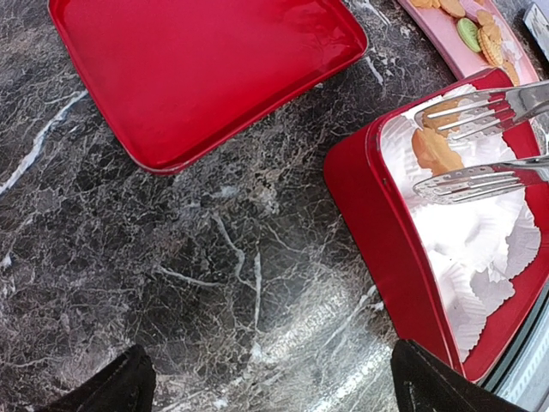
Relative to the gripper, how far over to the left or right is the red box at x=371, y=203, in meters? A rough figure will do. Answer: 0.05 meters right
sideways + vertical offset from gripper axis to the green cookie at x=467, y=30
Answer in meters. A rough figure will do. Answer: 0.22 meters right and 0.17 meters up
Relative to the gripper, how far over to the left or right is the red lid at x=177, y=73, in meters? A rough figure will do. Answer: 0.06 meters left
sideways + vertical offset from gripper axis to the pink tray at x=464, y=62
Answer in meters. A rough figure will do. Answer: 0.20 meters right and 0.13 meters up
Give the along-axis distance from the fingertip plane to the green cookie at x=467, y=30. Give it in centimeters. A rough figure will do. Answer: 23 centimeters
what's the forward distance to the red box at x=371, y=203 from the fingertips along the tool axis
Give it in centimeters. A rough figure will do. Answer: 7 centimeters
